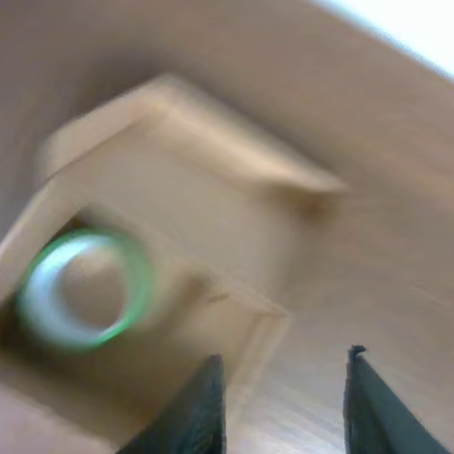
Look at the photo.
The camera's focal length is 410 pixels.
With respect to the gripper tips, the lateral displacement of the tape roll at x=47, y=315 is twenty-two centimetres left.
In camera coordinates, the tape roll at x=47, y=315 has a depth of thirty-seven centimetres.
